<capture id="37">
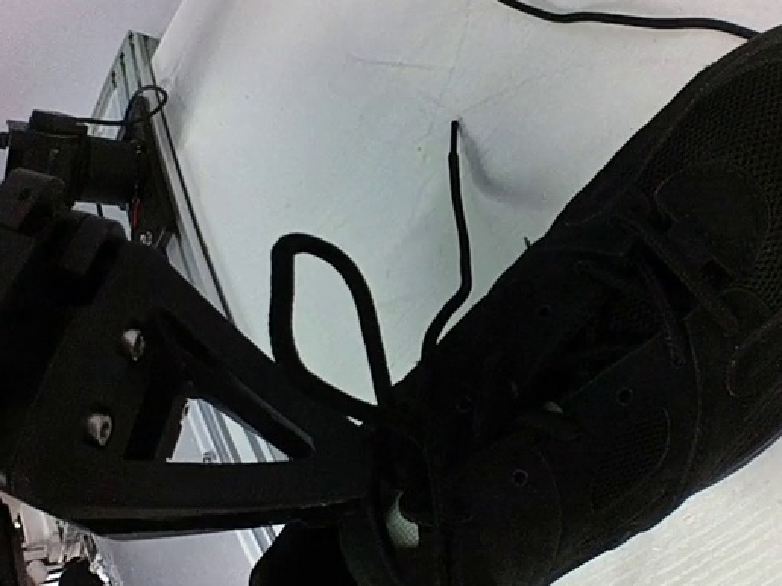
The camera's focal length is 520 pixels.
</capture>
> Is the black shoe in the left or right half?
Right
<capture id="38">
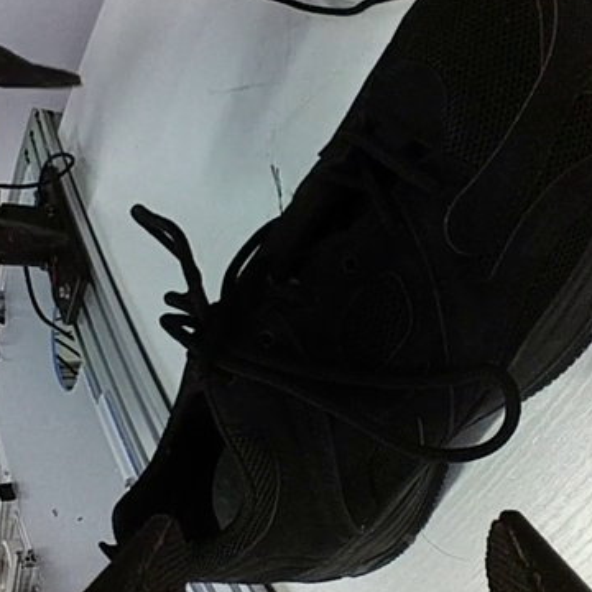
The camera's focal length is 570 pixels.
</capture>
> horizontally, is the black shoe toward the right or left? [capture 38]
Right
